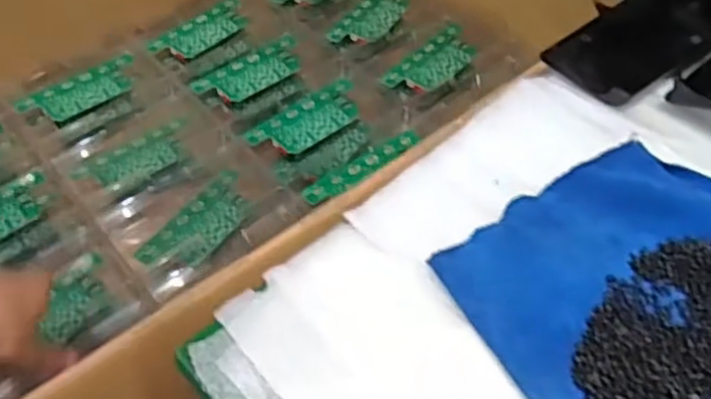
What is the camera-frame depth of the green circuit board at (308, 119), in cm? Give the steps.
Edges: (249, 143), (350, 84)
Actual size across the view ≈ 12.1 cm
Apparent size = √((350 − 249)² + (143 − 84)²) = 117 px
Focal length ≈ 720 px
Depth = focal length × actual size / apparent size = 720 × 12.1 / 117 = 74.5 cm
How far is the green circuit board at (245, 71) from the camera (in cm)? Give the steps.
Edges: (195, 93), (293, 43)
Actual size across the view ≈ 12.1 cm
Apparent size = √((293 − 195)² + (93 − 43)²) = 110 px
Depth = focal length × actual size / apparent size = 720 × 12.1 / 110 = 79.2 cm
